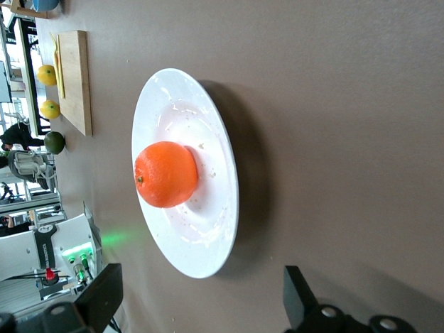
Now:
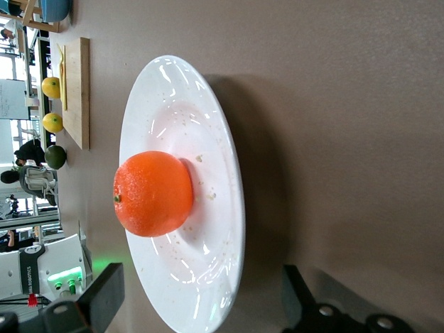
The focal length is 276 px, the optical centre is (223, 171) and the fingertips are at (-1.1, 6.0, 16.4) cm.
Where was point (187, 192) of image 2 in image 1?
[193, 172]
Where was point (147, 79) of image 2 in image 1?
[156, 84]
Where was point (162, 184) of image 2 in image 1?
[174, 167]
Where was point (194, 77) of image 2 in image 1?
[196, 88]
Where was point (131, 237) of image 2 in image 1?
[146, 210]
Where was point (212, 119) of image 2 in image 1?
[212, 119]
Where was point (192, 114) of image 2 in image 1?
[194, 112]
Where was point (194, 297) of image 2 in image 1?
[201, 251]
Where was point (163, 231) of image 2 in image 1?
[176, 203]
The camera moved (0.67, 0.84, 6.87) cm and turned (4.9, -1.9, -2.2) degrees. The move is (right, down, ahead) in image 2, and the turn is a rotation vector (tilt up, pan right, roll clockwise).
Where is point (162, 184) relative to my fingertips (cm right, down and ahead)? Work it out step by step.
In image 1: (174, 167)
Lens distortion: small
Corrected for the turn = (174, 167) rotated by (-4.9, 1.9, 2.2) degrees = (183, 189)
Disparity in x = 183 - 162 = 21 px
Pixels from centre = 183 - 223 = -40 px
Depth = (focal length × move right - pixels from centre × move ahead) / disparity = (276 × 0.67 - (-40) × 6.87) / 21 = (184.92 - (-274.8)) / 21 = 459.72 / 21 = 21.9 cm
Right of the camera = (x - centre x) × depth / focal length = (162 - 223) × 21.9 / 276 = -4.8 cm
Down from the camera = (y - centre y) × depth / focal length = (184 - 171) × 21.9 / 276 = 1.0 cm
From the fingertips = (right, down, depth) - fingertips = (-4.8, 1.0, 21.9) - (-1.1, 6.0, 16.4) = (-3.7, -5.0, 5.5) cm
Between the fingers? no
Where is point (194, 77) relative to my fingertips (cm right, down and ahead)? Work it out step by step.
In image 1: (196, 88)
Lens distortion: small
Corrected for the turn = (196, 88) rotated by (-4.9, 1.9, 2.2) degrees = (208, 113)
Disparity in y = 113 - 77 = 36 px
Pixels from centre = 113 - 171 = -58 px
Depth = (focal length × move down - pixels from centre × move ahead) / disparity = (276 × 0.84 - (-58) × 6.87) / 36 = (231.84 - (-398.46)) / 36 = 630.3 / 36 = 17.5 cm
Right of the camera = (x - centre x) × depth / focal length = (194 - 223) × 17.5 / 276 = -1.8 cm
Down from the camera = (y - centre y) × depth / focal length = (77 - 171) × 17.5 / 276 = -6.0 cm
From the fingertips = (right, down, depth) - fingertips = (-1.8, -6.0, 17.5) - (-1.1, 6.0, 16.4) = (-0.7, -12.0, 1.1) cm
Between the fingers? no
